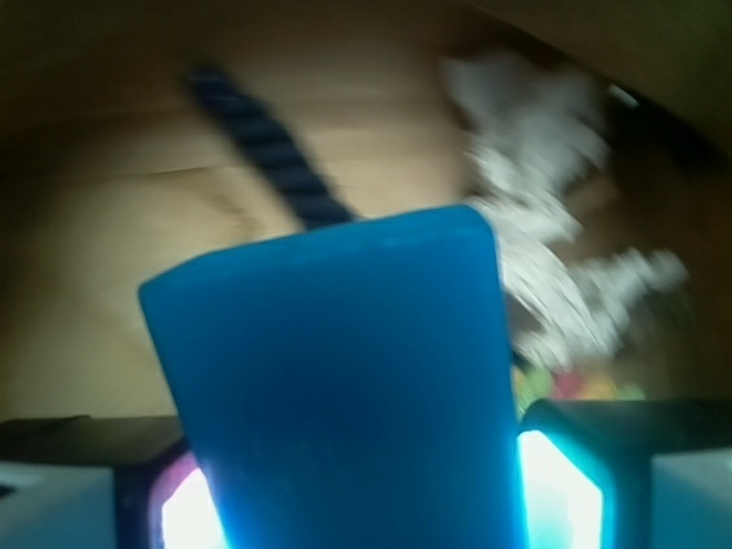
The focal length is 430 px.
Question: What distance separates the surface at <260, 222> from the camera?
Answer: I'd say 14.9 cm.

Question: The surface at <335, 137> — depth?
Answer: About 15.3 cm from the camera.

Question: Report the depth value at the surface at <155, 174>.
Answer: Somewhere near 14.5 cm.

